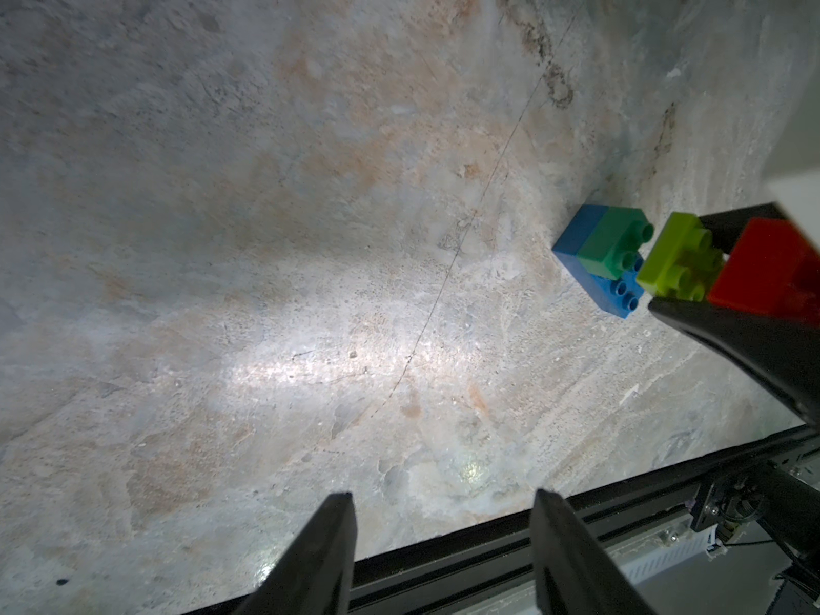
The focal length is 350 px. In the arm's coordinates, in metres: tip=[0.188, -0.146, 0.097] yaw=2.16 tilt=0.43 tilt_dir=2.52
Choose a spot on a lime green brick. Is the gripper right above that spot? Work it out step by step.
Lime green brick: pixel (681, 267)
Where the gripper would land: (369, 364)
Offset right in the picture ≈ 0.130 m
Offset up in the picture ≈ 0.047 m
Picture right, in the arm's axes = (cos(yaw), sin(yaw)) = (cos(2.16), sin(2.16)) = (-0.556, 0.831)
Picture up, in the arm's axes = (-sin(yaw), cos(yaw)) = (-0.831, -0.556)
Move = offset right · picture right + offset up · picture up = 0.130 · (-0.556, 0.831) + 0.047 · (-0.831, -0.556) = (-0.111, 0.082) m
New position = tip + move = (0.188, -0.146) + (-0.111, 0.082) = (0.077, -0.064) m
Length of the move = √((-0.111)² + 0.082²) = 0.138 m
Lined up (within 0.02 m)? 0.138 ≥ 0.02, so no
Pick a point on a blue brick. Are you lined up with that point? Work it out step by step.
Blue brick: pixel (616, 295)
Where the gripper would land: (369, 364)
Offset right in the picture ≈ 0.133 m
Offset up in the picture ≈ 0.026 m
Picture right, in the arm's axes = (cos(yaw), sin(yaw)) = (cos(2.16), sin(2.16)) = (-0.556, 0.831)
Picture up, in the arm's axes = (-sin(yaw), cos(yaw)) = (-0.831, -0.556)
Move = offset right · picture right + offset up · picture up = 0.133 · (-0.556, 0.831) + 0.026 · (-0.831, -0.556) = (-0.096, 0.096) m
New position = tip + move = (0.188, -0.146) + (-0.096, 0.096) = (0.092, -0.050) m
Length of the move = √((-0.096)² + 0.096²) = 0.136 m
Lined up (within 0.02 m)? 0.136 ≥ 0.02, so no
